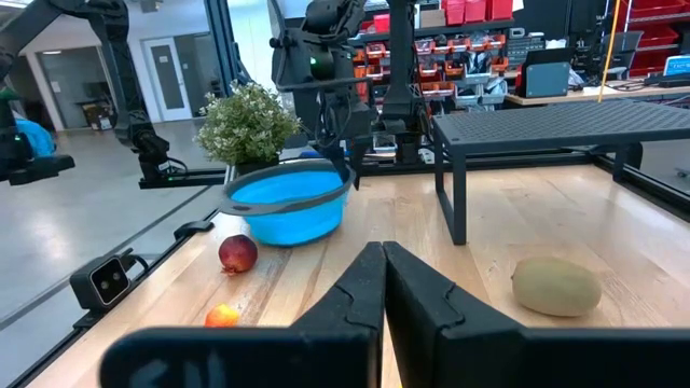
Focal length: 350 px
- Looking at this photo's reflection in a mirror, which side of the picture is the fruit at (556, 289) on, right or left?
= left
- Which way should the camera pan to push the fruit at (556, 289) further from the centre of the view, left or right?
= left
